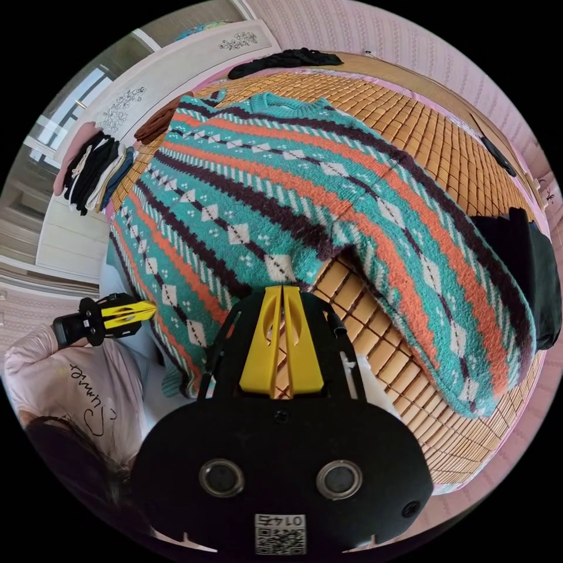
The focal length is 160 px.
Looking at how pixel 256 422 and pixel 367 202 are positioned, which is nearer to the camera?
pixel 256 422

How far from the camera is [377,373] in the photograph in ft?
0.51

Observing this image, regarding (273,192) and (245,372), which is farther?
(273,192)

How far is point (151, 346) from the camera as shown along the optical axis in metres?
0.49

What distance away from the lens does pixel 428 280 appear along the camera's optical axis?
0.475ft

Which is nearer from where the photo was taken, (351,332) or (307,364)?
(307,364)

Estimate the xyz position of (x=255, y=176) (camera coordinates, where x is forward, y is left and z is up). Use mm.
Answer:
(207, 41, 163)

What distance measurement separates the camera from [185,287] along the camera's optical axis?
8.11 inches

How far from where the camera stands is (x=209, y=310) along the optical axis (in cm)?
19.6

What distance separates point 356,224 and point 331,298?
0.09 metres

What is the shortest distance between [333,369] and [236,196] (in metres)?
0.24

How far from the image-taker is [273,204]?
0.631 feet

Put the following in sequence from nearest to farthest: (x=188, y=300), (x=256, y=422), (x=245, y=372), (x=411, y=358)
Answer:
(x=256, y=422)
(x=245, y=372)
(x=411, y=358)
(x=188, y=300)

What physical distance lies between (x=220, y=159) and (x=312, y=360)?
33.1 centimetres

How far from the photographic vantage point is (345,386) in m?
0.06

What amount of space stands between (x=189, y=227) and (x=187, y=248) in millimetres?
35

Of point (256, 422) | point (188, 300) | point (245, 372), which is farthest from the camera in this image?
point (188, 300)

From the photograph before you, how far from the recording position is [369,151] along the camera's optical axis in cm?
18.1

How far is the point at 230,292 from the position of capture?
188mm

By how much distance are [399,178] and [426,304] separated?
17.7 cm

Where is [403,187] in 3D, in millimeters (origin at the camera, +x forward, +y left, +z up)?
(166, -167, 139)

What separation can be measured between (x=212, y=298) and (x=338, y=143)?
299 millimetres

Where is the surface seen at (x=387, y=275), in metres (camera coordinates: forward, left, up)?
(0.147, -0.105, 0.012)
